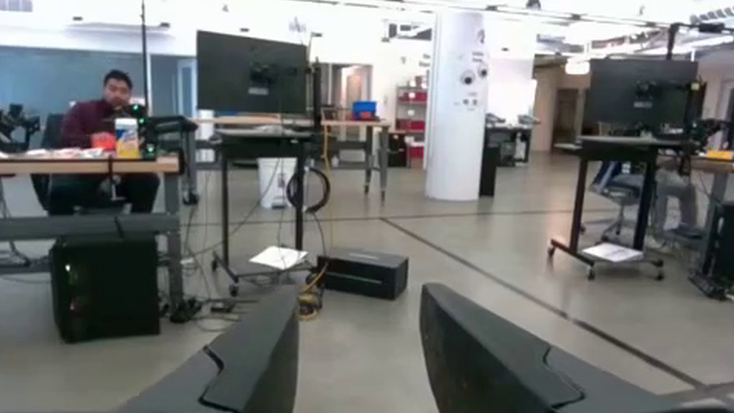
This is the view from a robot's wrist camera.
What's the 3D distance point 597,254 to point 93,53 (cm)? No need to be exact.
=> About 428 centimetres
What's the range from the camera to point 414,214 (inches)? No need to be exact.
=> About 157 inches
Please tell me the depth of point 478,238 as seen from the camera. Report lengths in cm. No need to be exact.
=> About 361 centimetres
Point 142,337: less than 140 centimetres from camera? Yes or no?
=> No
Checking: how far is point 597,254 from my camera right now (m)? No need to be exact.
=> About 3.14 metres
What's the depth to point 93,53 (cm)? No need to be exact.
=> About 428 centimetres
